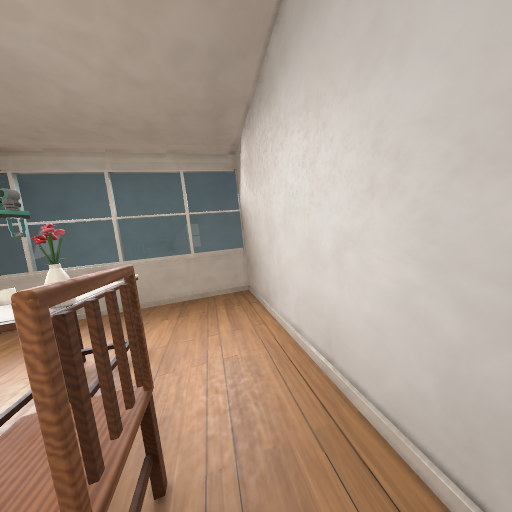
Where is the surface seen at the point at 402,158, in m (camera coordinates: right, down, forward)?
(0.526, -0.350, 0.645)

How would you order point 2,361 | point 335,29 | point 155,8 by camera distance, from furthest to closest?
point 2,361 → point 155,8 → point 335,29

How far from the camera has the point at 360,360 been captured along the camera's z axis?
0.965 meters

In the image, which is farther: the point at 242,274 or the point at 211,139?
the point at 242,274

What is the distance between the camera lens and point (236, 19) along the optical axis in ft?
4.390

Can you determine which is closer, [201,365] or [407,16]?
[407,16]

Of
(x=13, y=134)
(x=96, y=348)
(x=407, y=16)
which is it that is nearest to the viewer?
(x=96, y=348)

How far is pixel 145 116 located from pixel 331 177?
8.182 ft

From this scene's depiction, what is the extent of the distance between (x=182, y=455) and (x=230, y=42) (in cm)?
279.4

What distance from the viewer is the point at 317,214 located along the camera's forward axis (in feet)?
3.838

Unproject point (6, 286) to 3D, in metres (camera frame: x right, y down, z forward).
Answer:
(-3.706, 0.453, 2.668)

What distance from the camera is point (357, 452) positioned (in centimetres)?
79.5

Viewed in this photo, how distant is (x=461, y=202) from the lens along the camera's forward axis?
0.512m

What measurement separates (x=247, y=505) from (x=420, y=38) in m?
1.696

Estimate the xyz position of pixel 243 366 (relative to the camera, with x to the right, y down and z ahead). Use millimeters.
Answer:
(-99, 872, 1417)

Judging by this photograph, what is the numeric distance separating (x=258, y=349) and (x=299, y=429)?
2.395 feet

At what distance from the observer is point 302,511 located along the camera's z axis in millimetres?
642

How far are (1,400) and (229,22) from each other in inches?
129.52

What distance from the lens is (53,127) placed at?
2224mm

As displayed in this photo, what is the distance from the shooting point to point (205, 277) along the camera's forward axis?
3.401m

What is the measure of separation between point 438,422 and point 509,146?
2.885 feet

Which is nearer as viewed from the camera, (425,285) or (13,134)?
(425,285)

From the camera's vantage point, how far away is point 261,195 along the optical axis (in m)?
2.215
